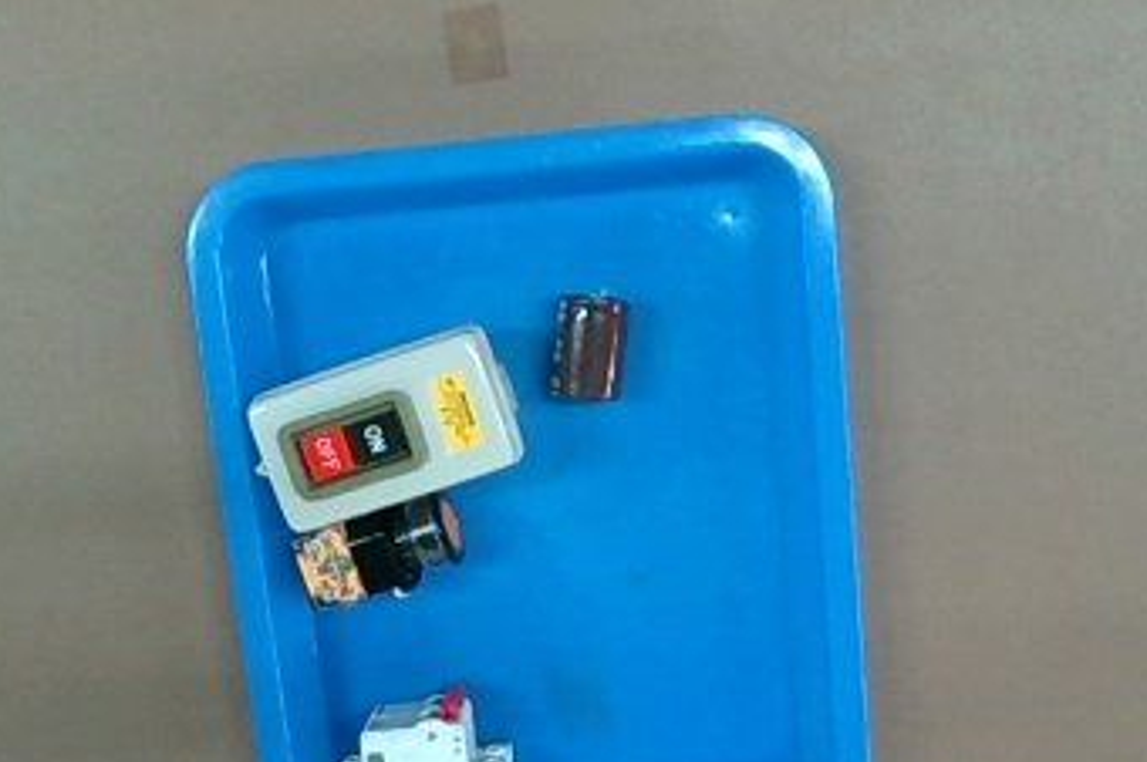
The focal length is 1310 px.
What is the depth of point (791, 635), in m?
0.586
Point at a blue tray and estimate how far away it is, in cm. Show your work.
Pixel: (646, 622)
Opposite edges: (231, 553), (852, 491)
Size in pixels = √((852 - 231)² + (553 - 491)²) = 624 px
True size ≈ 26.2 cm
Depth = focal length · true size / size in pixels = 1310 · 26.2 / 624 = 55.0 cm
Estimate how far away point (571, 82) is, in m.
0.545
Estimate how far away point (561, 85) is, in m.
0.545
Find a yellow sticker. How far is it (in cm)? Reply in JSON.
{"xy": [457, 413], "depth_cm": 51.8}
